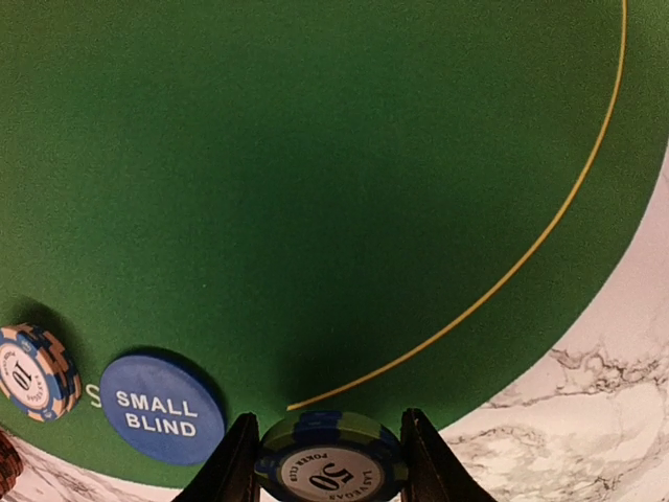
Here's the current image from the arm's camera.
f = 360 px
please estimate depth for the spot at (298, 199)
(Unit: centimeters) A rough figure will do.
10 centimeters
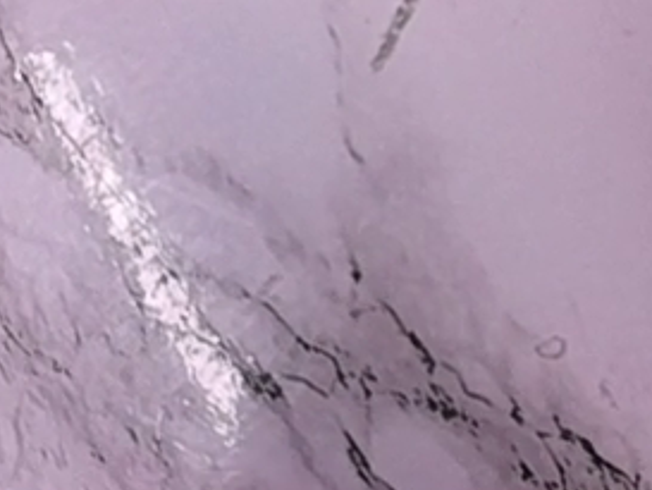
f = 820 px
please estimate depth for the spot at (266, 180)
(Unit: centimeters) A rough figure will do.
10 centimeters
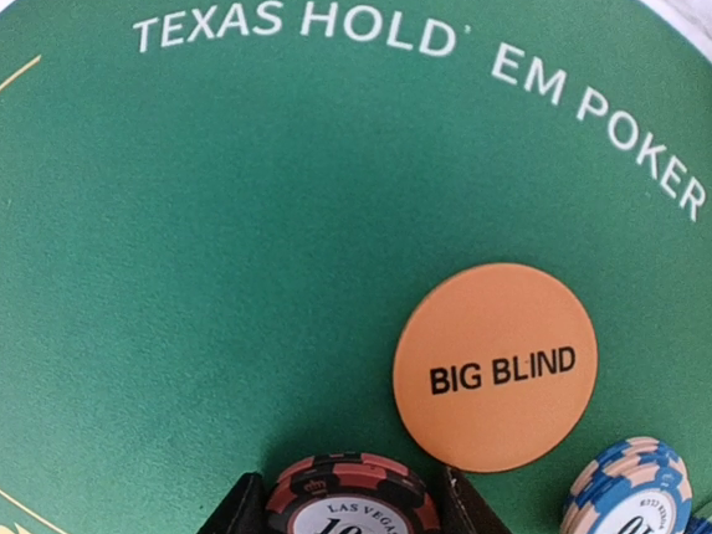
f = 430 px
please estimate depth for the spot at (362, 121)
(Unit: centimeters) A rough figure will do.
9 centimeters
